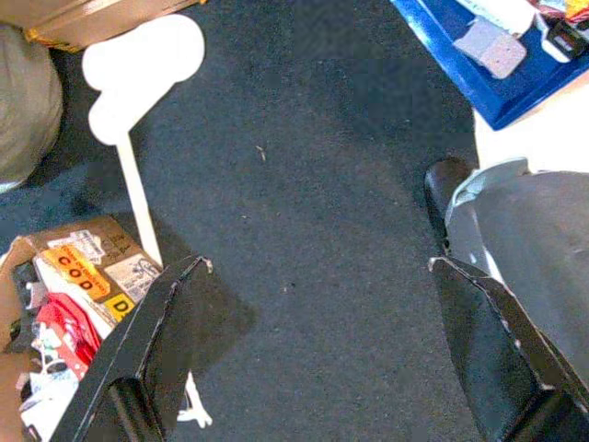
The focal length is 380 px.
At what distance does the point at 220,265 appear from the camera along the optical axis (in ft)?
2.390

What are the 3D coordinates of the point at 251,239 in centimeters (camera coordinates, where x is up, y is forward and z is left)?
(-3.3, 69.7, 8.1)

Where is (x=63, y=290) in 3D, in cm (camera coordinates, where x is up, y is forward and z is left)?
(-12.1, 66.2, 41.1)

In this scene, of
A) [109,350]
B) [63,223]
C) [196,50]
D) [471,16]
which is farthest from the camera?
[63,223]

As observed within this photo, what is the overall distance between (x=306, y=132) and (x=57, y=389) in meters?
0.764

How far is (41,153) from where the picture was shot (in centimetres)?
74.6

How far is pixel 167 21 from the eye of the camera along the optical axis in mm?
644

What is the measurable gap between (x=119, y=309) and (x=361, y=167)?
0.481m

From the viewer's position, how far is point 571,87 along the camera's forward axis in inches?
20.45

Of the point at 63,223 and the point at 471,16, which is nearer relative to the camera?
the point at 471,16

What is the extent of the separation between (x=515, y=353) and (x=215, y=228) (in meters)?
0.674

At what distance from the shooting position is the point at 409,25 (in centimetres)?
56.1

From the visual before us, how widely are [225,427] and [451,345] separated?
2.755 ft

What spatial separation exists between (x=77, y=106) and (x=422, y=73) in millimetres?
658

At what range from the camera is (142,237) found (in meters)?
0.770

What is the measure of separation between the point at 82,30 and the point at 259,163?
0.384 m

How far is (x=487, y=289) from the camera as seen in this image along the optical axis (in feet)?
0.272

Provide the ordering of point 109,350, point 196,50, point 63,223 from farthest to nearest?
point 63,223 > point 196,50 > point 109,350

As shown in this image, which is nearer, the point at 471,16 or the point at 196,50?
the point at 471,16

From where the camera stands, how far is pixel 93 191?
30.85 inches

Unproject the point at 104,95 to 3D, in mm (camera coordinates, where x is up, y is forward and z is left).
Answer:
(244, 713, 366)

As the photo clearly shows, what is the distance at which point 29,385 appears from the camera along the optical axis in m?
0.858
